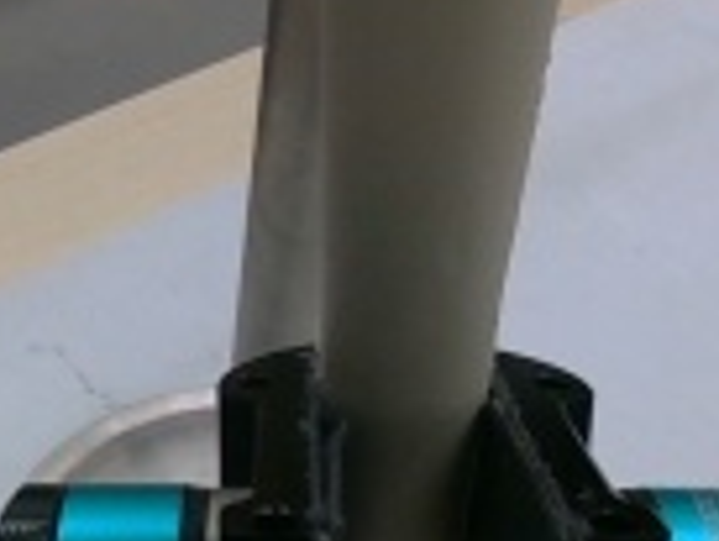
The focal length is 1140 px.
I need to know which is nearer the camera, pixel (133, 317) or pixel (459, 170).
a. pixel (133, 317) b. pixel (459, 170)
b
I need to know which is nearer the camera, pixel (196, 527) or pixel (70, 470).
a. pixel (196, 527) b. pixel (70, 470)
a
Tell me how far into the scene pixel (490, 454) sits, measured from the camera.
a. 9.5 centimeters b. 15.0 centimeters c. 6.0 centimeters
a
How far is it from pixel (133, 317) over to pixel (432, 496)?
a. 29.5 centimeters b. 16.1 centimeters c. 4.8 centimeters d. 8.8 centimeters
a
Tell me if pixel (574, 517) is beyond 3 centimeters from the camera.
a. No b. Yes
b
